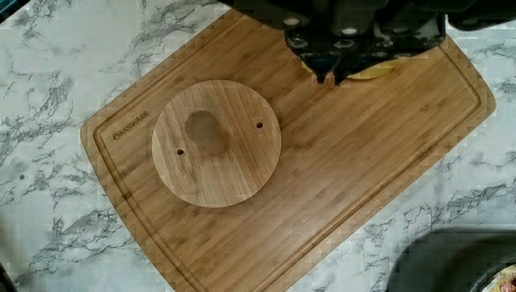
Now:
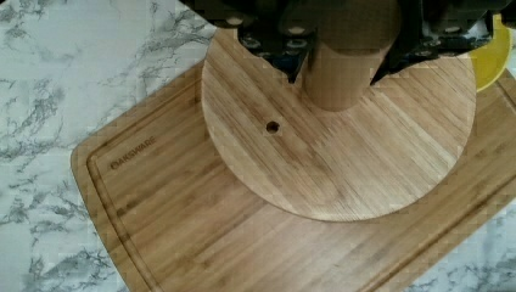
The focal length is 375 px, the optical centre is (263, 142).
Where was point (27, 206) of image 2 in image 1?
[48, 176]
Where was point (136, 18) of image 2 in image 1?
[129, 14]
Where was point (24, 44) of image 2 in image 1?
[39, 43]
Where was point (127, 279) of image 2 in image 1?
[131, 229]
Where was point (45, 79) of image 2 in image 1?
[57, 71]
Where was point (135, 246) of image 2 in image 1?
[136, 201]
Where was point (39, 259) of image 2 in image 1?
[60, 219]
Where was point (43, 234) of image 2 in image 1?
[62, 198]
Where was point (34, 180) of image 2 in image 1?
[52, 154]
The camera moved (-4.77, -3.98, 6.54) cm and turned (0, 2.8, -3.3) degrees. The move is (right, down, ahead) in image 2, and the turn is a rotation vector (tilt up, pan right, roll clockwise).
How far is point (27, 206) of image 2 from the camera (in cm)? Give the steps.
Match in image 1: (48, 176)
Lens distortion: small
With the camera's turn undone = (48, 176) rotated by (0, -2.8, 3.3) degrees = (21, 164)
Shift in y = 164 - 206 = -42 px
Pixels from centre = 164 - 142 = 22 px
Depth = (focal length * move down - pixels from centre * move ahead) / shift = (375 * (-3.98) - 22 * 6.54) / (-42) = (-1492.5 - 143.88) / (-42) = -1636.38 / (-42) = 39.0 cm
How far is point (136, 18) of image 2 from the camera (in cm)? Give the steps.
Match in image 1: (129, 14)
Lens distortion: small
With the camera's turn undone = (129, 14) rotated by (0, -2.8, 3.3) degrees = (116, 3)
Shift in x = 116 - 136 = -20 px
Pixels from centre = 116 - 263 = -147 px
Depth = (focal length * move right - pixels from centre * move ahead) / shift = (375 * (-4.77) - (-147) * 6.54) / (-20) = (-1788.75 - (-961.38)) / (-20) = -827.37 / (-20) = 41.4 cm
